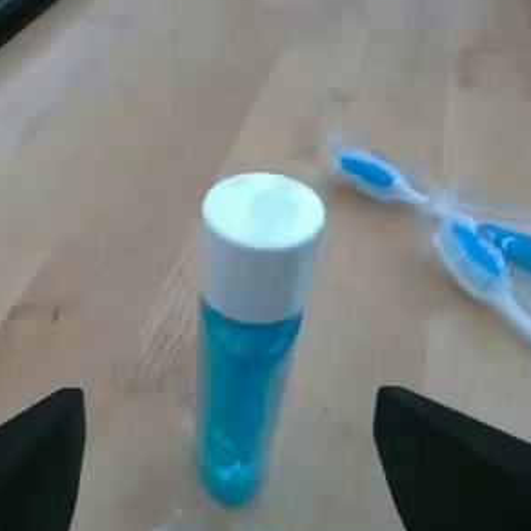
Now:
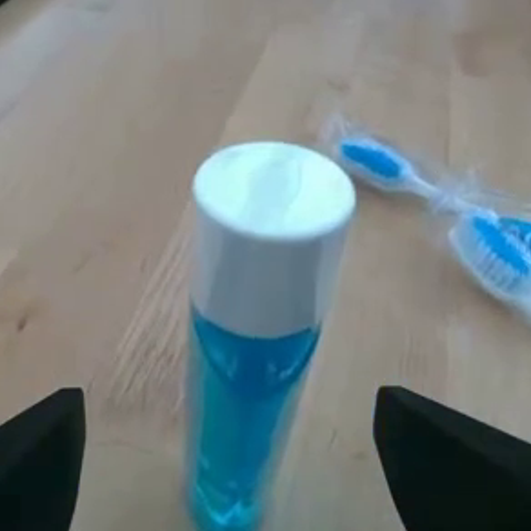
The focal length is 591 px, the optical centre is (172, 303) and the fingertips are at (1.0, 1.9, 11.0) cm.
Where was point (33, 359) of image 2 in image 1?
[66, 346]
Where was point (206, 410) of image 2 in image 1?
[213, 388]
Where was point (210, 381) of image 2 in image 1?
[217, 364]
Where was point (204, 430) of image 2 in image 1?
[212, 405]
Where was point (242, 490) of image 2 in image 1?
[240, 450]
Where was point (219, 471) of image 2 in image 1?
[222, 434]
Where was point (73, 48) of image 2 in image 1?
[98, 64]
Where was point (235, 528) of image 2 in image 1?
[237, 483]
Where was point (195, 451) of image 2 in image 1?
[204, 423]
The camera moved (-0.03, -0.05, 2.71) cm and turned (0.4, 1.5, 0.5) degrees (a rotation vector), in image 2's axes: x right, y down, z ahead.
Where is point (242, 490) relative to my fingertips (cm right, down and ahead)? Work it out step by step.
Match in image 1: (240, 450)
Lens distortion: small
Corrected for the turn = (240, 450) rotated by (-0.4, -1.5, -0.5) degrees = (226, 453)
Parallax in y = 453 - 490 = -37 px
Pixels from centre = 453 - 303 = 150 px
Depth = (focal length * move down - pixels from centre * move ahead) / parallax = (591 * (-0.05) - 150 * 2.71) / (-37) = (-29.55 - 406.5) / (-37) = -436.05 / (-37) = 11.8 cm
Right of the camera = (x - centre x) * depth / focal length = (242 - 172) * 11.8 / 591 = 1.4 cm
Down from the camera = (y - centre y) * depth / focal length = (490 - 303) * 11.8 / 591 = 3.7 cm
Offset = (right, down, depth) - fingertips = (1.4, 3.7, 11.8) - (1.0, 1.9, 11.0) = (0.4, 1.8, 0.8) cm
Would closing now pinch that exact spot? no
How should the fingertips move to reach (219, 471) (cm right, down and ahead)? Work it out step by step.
Match in image 1: (222, 434)
Lens distortion: small
Corrected for the turn = (222, 434) rotated by (-0.4, -1.5, -0.5) degrees = (208, 438)
Parallax in y = 438 - 471 = -33 px
Pixels from centre = 438 - 303 = 135 px
Depth = (focal length * move down - pixels from centre * move ahead) / parallax = (591 * (-0.05) - 135 * 2.71) / (-33) = (-29.55 - 365.85) / (-33) = -395.4 / (-33) = 12.0 cm
Right of the camera = (x - centre x) * depth / focal length = (219 - 172) * 12.0 / 591 = 1.0 cm
Down from the camera = (y - centre y) * depth / focal length = (471 - 303) * 12.0 / 591 = 3.4 cm
Offset = (right, down, depth) - fingertips = (1.0, 3.4, 12.0) - (1.0, 1.9, 11.0) = (0.0, 1.5, 1.0) cm
Would closing now pinch that exact spot? maybe
